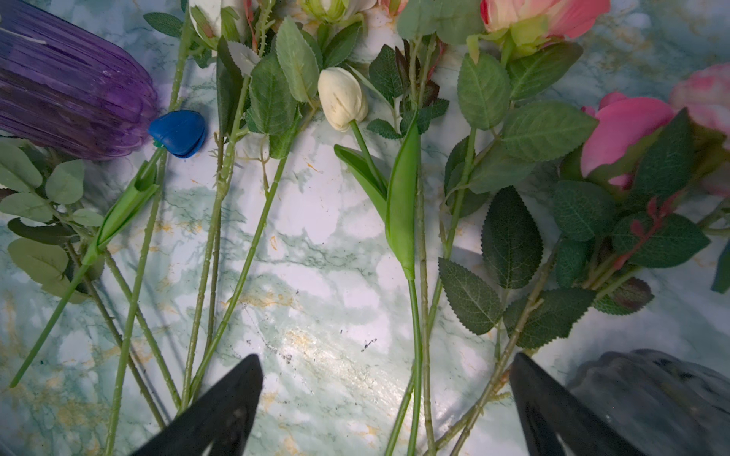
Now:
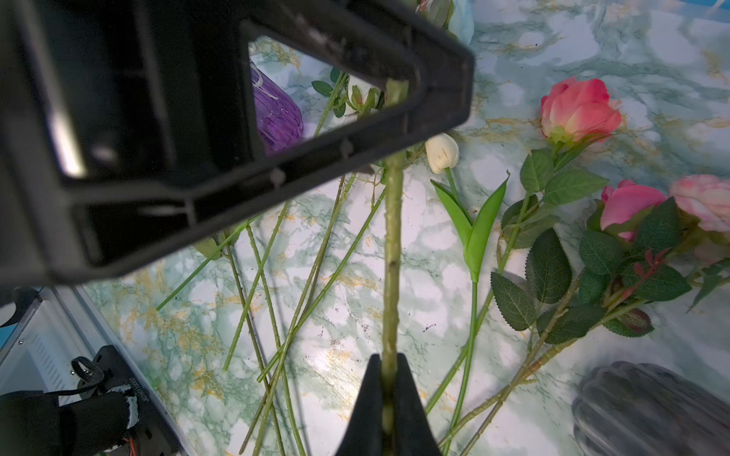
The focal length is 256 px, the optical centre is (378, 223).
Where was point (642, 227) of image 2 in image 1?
[643, 165]
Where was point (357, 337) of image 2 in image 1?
[281, 373]
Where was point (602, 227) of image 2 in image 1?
[584, 173]
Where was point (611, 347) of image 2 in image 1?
[601, 330]
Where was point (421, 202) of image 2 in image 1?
[335, 175]
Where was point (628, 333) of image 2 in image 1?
[622, 310]
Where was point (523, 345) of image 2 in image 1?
[489, 346]
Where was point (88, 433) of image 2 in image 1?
out of view
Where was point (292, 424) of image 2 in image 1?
out of view
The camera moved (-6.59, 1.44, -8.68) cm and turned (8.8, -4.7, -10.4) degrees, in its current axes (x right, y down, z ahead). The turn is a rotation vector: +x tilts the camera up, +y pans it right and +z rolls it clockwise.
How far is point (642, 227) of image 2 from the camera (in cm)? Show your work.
Match in image 1: (643, 165)
Lens distortion: small
Corrected for the turn = (643, 165) rotated by (-8.8, 4.7, 10.4) degrees = (691, 256)
Disparity in x = 691 - 642 = 49 px
Pixels from centre = 691 - 378 = 313 px
Depth = (focal length · move right - pixels from centre · move ahead) / disparity = (256 · (-6.59) - 313 · (-8.68)) / 49 = (-1687.04 - (-2716.84)) / 49 = 1029.8 / 49 = 21.0 cm
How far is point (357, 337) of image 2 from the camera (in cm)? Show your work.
Match in image 1: (281, 373)
Lens distortion: small, but non-square pixels can throw off triangulation
Depth ≈ 29.3 cm
